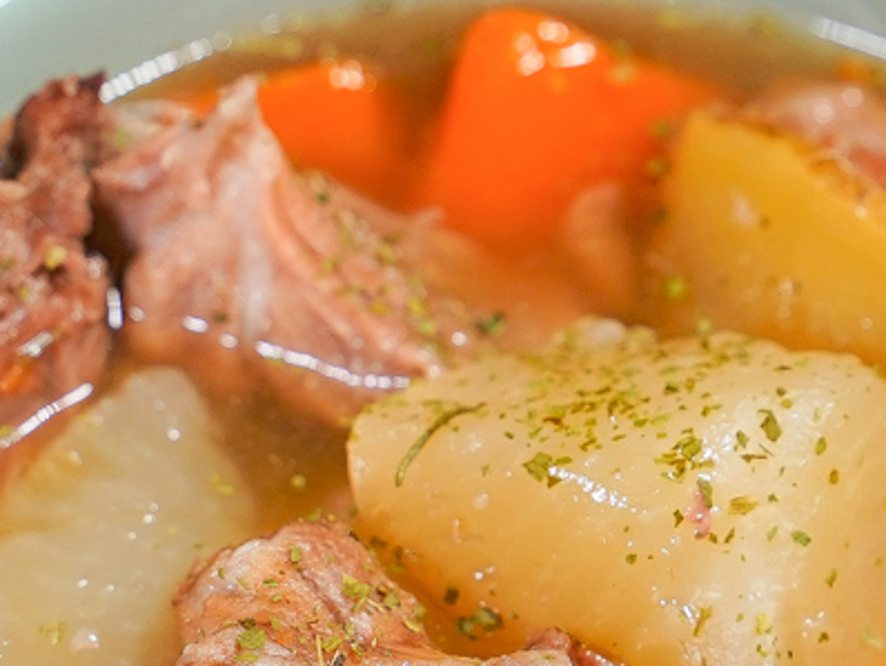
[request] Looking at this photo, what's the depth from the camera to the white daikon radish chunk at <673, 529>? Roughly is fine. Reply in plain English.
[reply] Around 233 mm.
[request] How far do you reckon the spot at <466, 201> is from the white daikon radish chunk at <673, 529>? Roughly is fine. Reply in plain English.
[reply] 60 mm or so.
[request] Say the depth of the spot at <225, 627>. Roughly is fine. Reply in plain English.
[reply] About 229 mm from the camera.
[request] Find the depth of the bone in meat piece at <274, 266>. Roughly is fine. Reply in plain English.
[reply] Roughly 260 mm from the viewpoint.
